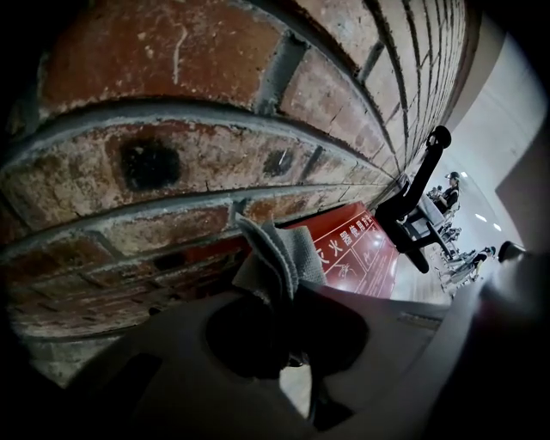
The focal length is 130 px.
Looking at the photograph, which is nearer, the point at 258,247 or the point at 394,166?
the point at 258,247

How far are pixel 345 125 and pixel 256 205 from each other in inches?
4.74

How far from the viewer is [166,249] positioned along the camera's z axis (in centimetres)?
9.9

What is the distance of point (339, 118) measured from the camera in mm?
91

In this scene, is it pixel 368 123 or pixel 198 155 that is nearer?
pixel 198 155

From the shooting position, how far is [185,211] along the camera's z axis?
0.084 m

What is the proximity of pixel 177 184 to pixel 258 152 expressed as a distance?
56 millimetres

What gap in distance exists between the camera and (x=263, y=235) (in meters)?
0.083

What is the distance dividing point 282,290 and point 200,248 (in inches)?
4.16

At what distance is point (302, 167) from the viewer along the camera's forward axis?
0.396 feet

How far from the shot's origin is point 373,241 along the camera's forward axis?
23.1 centimetres

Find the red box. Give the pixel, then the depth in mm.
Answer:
(353, 253), 180 mm

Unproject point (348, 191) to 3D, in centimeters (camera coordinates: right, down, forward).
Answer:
(16.2, -6.1, 27.5)

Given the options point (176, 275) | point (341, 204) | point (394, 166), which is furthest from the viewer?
point (394, 166)

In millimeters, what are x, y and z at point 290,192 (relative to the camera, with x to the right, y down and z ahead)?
(15, -28, 147)

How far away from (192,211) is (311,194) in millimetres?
150

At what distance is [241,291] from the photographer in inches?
2.91

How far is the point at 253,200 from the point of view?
0.397 ft

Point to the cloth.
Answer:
(280,257)
